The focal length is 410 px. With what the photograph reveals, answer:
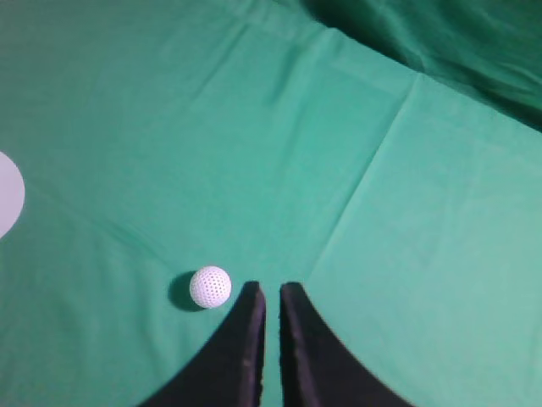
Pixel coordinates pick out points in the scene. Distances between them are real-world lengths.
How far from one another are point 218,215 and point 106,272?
130mm

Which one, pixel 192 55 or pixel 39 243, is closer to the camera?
pixel 39 243

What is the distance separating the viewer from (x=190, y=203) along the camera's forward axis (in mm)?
467

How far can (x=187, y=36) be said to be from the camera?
1.806 feet

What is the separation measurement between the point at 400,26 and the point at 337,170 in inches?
8.49

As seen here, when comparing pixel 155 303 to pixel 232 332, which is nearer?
pixel 232 332

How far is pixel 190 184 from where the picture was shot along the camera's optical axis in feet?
1.559

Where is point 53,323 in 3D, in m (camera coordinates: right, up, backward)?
(-0.219, -0.135, -0.418)

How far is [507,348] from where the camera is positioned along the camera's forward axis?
0.421 m

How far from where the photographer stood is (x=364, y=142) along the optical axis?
19.63 inches

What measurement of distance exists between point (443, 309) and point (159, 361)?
0.291m

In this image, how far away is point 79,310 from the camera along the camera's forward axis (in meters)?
0.423

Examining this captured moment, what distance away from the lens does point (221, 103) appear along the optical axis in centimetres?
51.4

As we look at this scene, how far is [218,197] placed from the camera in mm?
470

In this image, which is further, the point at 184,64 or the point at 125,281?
the point at 184,64

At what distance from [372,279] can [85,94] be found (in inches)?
15.89

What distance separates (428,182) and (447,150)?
5.1cm

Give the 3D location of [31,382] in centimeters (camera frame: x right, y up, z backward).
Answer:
(-23.0, -18.5, -39.9)

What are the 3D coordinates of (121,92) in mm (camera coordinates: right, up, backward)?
(-187, 118, -517)

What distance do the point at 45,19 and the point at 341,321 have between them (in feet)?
1.740

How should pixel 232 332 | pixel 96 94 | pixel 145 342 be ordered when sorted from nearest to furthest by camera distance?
1. pixel 232 332
2. pixel 145 342
3. pixel 96 94

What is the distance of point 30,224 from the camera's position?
1.489ft

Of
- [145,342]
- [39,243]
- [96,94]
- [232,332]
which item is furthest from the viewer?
[96,94]
